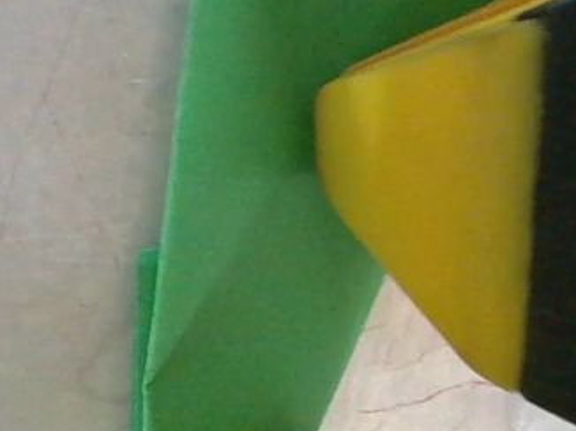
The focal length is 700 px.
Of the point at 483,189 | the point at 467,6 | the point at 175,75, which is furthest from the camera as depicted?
the point at 467,6

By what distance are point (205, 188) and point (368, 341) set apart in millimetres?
41

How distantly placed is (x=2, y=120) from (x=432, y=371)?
0.082 metres

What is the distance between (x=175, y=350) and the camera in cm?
8.7

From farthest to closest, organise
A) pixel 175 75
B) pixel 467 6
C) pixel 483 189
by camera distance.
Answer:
pixel 467 6
pixel 175 75
pixel 483 189

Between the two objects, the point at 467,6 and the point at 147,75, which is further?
the point at 467,6

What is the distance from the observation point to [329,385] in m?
0.106

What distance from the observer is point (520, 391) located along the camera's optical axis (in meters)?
0.066

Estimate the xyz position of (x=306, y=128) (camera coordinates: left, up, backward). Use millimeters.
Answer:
(-2, 11, -91)

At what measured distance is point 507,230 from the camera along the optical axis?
6.1 centimetres

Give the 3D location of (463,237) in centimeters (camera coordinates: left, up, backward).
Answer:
(-1.6, -0.2, -6.5)

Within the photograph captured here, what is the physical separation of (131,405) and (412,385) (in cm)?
5.2

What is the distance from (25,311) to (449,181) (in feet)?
0.156

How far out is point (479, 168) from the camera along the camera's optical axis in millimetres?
60

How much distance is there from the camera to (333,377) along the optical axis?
0.106 m

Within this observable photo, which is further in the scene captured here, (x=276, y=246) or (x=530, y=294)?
(x=276, y=246)

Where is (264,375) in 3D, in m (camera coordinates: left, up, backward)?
(0.003, -0.022, -0.096)

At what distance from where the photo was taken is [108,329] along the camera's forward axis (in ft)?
0.273

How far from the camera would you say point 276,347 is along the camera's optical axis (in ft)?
0.316

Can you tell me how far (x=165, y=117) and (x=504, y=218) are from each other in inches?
1.62

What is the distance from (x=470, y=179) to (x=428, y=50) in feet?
0.042

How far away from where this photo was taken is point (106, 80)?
77 millimetres
